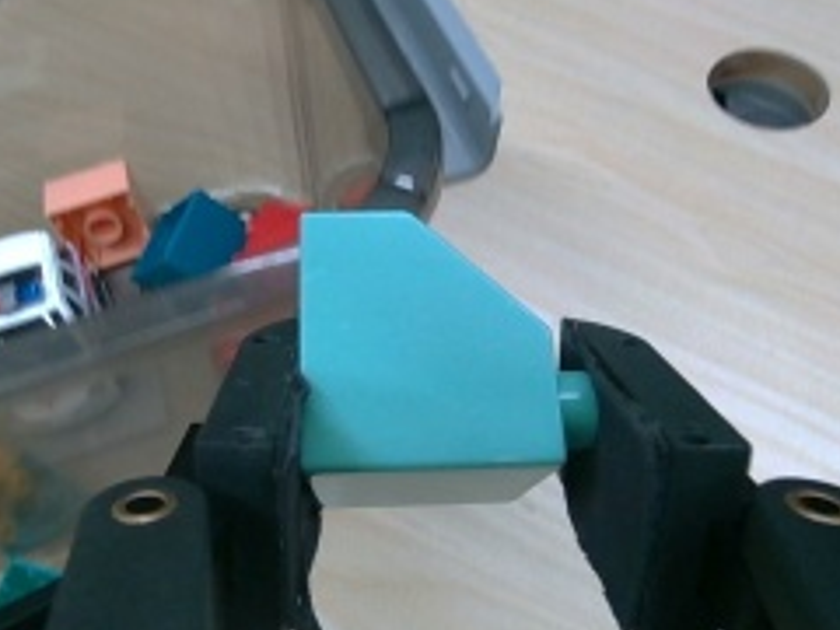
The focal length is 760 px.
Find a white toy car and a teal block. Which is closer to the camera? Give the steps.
White toy car: at (22, 281), depth ≈ 25.0 cm
Teal block: at (421, 369), depth ≈ 8.7 cm
Depths: 8.7 < 25.0
Answer: teal block
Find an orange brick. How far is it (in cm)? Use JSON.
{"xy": [96, 211], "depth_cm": 28.2}
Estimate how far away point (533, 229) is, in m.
0.298
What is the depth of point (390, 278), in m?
0.092
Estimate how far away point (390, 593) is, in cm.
23.3
